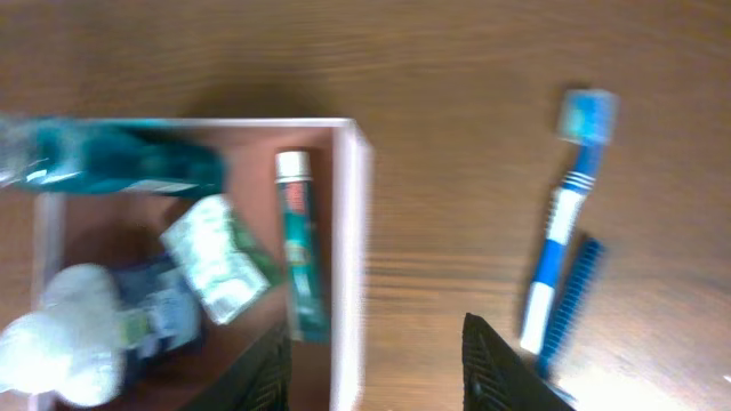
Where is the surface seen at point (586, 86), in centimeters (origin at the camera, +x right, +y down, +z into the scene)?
(16.4, -8.6, 26.9)

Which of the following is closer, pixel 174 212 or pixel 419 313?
pixel 419 313

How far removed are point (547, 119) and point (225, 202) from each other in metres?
0.250

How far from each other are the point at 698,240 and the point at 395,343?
0.225 meters

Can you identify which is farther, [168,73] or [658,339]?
[168,73]

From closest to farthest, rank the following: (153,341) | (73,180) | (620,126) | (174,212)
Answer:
(73,180) < (153,341) < (620,126) < (174,212)

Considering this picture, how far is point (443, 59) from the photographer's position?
0.935 ft

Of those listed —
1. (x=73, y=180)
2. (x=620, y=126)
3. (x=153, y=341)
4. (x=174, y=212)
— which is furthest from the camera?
(x=174, y=212)

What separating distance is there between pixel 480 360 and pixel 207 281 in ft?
0.788

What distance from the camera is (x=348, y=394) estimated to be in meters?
0.233

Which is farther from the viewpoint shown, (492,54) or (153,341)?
(492,54)

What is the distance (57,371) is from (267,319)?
0.137 metres

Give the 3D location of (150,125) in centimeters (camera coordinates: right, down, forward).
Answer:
(-12.8, -4.8, 22.2)

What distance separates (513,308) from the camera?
0.892ft

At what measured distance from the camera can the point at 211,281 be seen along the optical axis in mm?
269

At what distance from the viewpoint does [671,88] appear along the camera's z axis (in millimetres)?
260

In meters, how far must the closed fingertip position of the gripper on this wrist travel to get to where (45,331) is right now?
0.185

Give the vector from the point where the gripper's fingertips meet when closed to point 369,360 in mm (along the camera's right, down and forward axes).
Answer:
(6, 86, 192)

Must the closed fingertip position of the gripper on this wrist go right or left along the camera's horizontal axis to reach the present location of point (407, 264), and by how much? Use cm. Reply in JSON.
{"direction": "right", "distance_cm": 3.5}

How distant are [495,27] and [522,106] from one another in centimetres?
6.4

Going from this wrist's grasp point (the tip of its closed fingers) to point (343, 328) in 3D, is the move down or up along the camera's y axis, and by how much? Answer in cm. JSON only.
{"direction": "down", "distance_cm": 3.3}

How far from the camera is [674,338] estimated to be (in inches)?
10.06

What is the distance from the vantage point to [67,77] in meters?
0.335

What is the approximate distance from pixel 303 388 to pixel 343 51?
0.270m

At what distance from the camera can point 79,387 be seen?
0.658 feet

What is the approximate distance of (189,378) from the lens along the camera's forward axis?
0.306 m

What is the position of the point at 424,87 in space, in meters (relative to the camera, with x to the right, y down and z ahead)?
(0.048, -0.091, 0.287)
